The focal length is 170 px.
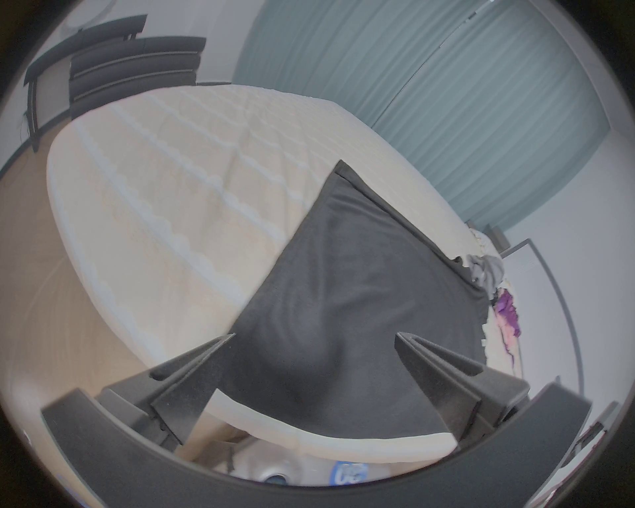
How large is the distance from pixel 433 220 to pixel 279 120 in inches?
22.73

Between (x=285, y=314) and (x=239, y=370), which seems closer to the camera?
(x=239, y=370)

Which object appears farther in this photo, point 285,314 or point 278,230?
point 278,230

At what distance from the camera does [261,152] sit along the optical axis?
0.236m

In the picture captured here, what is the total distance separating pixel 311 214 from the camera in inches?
8.38

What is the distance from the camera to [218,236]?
146 mm

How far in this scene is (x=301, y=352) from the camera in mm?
124

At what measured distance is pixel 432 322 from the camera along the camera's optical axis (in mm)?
234

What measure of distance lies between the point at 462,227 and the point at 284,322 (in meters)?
1.305

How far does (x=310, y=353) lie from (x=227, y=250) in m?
0.115

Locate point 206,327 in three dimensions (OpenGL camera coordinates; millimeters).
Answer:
(-83, -55, -108)

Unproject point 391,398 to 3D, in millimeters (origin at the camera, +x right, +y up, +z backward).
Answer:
(79, -152, -138)

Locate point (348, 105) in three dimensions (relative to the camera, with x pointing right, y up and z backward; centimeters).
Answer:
(27.2, 127.9, -117.3)

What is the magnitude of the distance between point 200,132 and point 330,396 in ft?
1.198

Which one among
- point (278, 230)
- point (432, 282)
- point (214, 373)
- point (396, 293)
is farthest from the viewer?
point (432, 282)

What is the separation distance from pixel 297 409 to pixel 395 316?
6.08 inches

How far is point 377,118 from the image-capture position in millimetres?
1164

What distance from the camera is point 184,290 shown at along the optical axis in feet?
0.365

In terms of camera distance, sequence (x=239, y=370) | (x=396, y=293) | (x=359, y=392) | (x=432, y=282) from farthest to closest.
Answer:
(x=432, y=282) > (x=396, y=293) > (x=359, y=392) > (x=239, y=370)

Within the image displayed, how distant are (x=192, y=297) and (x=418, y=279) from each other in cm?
31.4

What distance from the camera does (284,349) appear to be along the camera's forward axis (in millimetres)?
120

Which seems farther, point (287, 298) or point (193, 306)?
point (287, 298)

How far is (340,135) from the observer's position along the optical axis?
495mm
